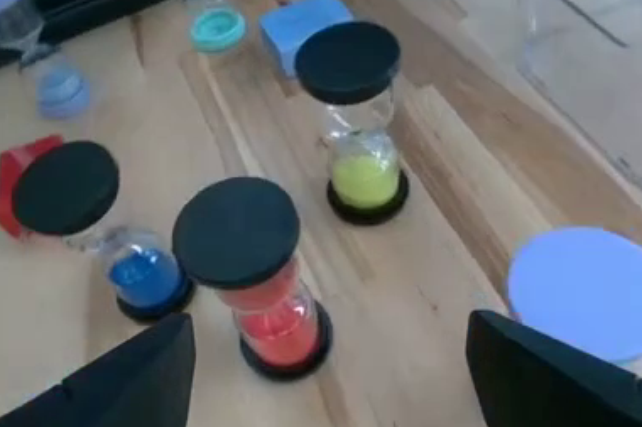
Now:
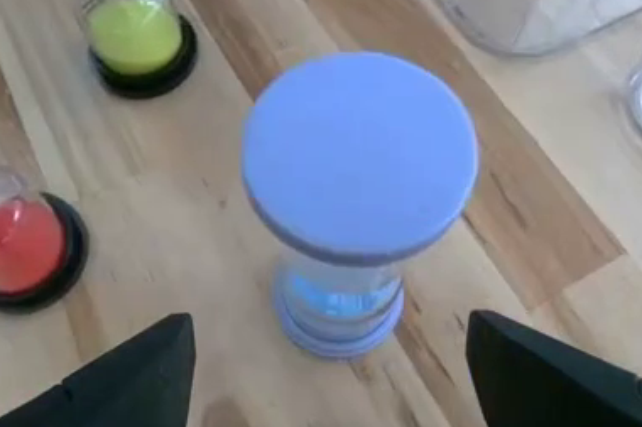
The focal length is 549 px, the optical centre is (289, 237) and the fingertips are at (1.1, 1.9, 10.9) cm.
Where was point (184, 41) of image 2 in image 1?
[401, 185]
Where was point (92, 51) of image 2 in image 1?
[331, 190]
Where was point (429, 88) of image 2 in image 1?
[630, 255]
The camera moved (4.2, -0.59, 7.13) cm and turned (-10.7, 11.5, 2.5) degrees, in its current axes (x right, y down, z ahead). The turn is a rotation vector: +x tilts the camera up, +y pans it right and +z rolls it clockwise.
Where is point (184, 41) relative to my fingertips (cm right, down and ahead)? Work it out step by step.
In image 1: (401, 185)
Lens distortion: small
Corrected for the turn = (401, 185) rotated by (10.7, -11.5, -2.5) degrees = (286, 78)
Shift in x = 286 - 184 = 102 px
Pixels from centre = 286 - 289 = -3 px
Depth = (focal length * move right - pixels from centre * move ahead) / shift = (549 * 4.2 - (-3) * 7.13) / 102 = (2305.8 - (-21.39)) / 102 = 2327.19 / 102 = 22.8 cm
Right of the camera = (x - centre x) * depth / focal length = (184 - 289) * 22.8 / 549 = -4.4 cm
Down from the camera = (y - centre y) * depth / focal length = (41 - 237) * 22.8 / 549 = -8.1 cm
From the fingertips = (right, down, depth) - fingertips = (-4.4, -8.1, 22.8) - (1.1, 1.9, 10.9) = (-5.5, -10.0, 11.9) cm
Would the fingertips close on that exact spot? no
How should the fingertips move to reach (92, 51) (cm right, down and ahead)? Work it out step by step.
In image 1: (331, 190)
Lens distortion: small
Corrected for the turn = (331, 190) rotated by (10.7, -11.5, -2.5) degrees = (215, 84)
Shift in x = 215 - 92 = 123 px
Pixels from centre = 215 - 289 = -74 px
Depth = (focal length * move right - pixels from centre * move ahead) / shift = (549 * 4.2 - (-74) * 7.13) / 123 = (2305.8 - (-527.62)) / 123 = 2833.42 / 123 = 23.0 cm
Right of the camera = (x - centre x) * depth / focal length = (92 - 289) * 23.0 / 549 = -8.3 cm
Down from the camera = (y - centre y) * depth / focal length = (51 - 237) * 23.0 / 549 = -7.8 cm
From the fingertips = (right, down, depth) - fingertips = (-8.3, -7.8, 23.0) - (1.1, 1.9, 10.9) = (-9.4, -9.7, 12.1) cm
Would the fingertips close on that exact spot? no
